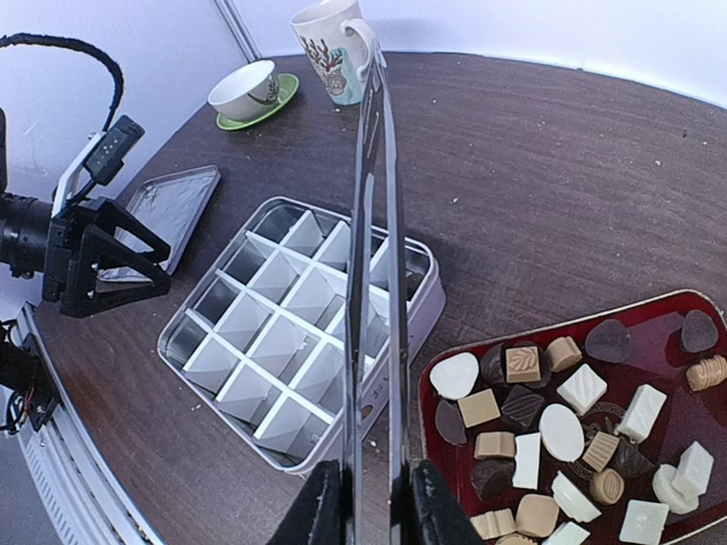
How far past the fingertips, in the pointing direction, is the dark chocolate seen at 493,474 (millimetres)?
roughly 70 mm

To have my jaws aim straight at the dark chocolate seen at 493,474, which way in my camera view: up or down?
down

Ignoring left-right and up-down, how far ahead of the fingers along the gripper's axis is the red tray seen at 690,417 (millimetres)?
roughly 71 mm

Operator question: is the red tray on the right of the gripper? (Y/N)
Y

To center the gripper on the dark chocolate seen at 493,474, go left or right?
right

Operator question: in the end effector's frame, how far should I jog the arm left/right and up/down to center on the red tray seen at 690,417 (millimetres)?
222 mm right, 84 mm down

